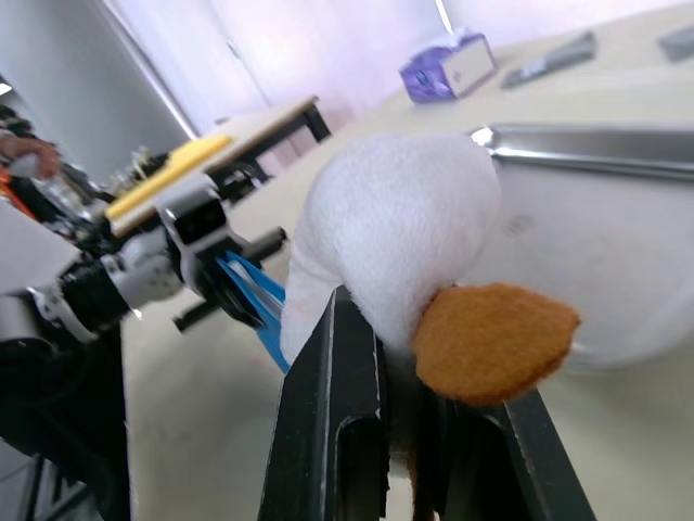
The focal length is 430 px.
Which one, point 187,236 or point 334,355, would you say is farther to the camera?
point 187,236

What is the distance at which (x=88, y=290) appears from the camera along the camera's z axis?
390mm

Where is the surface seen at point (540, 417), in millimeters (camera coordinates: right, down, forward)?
(27, 23, 61)

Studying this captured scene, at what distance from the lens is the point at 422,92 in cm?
73.8

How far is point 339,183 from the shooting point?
0.274ft

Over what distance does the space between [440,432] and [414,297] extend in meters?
0.020

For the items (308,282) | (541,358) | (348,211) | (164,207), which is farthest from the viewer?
(164,207)

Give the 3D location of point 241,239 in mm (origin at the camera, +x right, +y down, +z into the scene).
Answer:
(-92, -14, 363)

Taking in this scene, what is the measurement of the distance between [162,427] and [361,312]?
1.336 ft

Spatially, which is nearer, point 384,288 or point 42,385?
point 384,288

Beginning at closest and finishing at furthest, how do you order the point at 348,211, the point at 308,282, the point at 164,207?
1. the point at 348,211
2. the point at 308,282
3. the point at 164,207

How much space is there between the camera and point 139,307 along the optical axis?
0.413 meters

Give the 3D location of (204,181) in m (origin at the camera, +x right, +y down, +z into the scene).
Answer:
(-0.118, -0.060, 0.346)

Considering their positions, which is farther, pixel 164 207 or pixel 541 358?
pixel 164 207

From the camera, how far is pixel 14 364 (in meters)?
0.361

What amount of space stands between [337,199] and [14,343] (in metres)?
0.406

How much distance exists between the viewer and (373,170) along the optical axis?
79 millimetres

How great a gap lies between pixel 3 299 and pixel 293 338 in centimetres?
38.7

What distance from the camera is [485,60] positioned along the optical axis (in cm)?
65.8

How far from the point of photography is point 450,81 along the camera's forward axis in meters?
0.647

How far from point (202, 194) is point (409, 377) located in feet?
1.000

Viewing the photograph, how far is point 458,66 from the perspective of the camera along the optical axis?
64.2 cm

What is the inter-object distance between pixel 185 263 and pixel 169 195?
0.184ft
